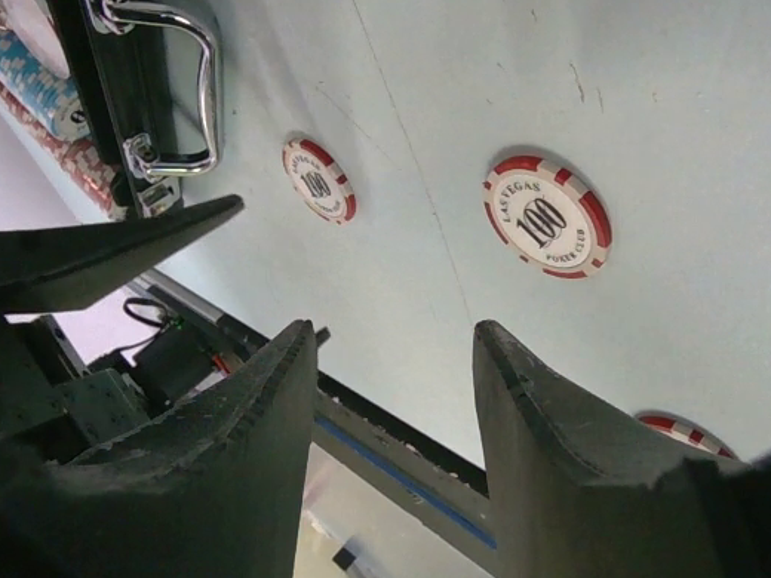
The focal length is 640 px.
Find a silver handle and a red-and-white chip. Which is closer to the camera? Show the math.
Silver handle: at (116, 14), depth ≈ 22.1 cm
Red-and-white chip: at (544, 211), depth ≈ 17.4 cm
Depths: 17.4 < 22.1
Closer to the camera: red-and-white chip
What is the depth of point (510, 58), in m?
0.15
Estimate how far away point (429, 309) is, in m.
0.27
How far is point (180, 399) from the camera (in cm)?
60.1
